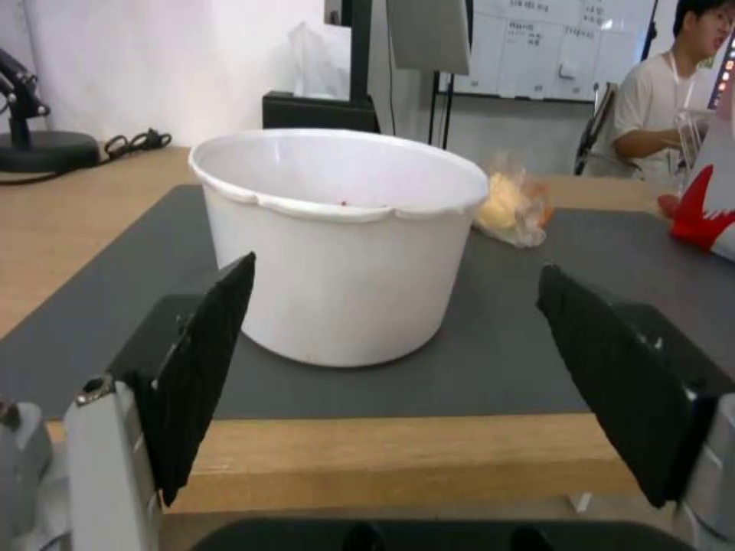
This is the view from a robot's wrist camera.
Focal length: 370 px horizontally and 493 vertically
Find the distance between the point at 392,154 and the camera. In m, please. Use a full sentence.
The point at 392,154 appears at a camera distance of 0.39 metres.

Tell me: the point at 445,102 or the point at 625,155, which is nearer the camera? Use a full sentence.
Between the point at 445,102 and the point at 625,155, the one closer to the camera is the point at 625,155.

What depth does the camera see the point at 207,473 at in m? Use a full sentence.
The point at 207,473 sits 0.20 metres from the camera.

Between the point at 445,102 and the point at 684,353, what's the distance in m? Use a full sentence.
The point at 445,102 and the point at 684,353 are 2.93 metres apart.

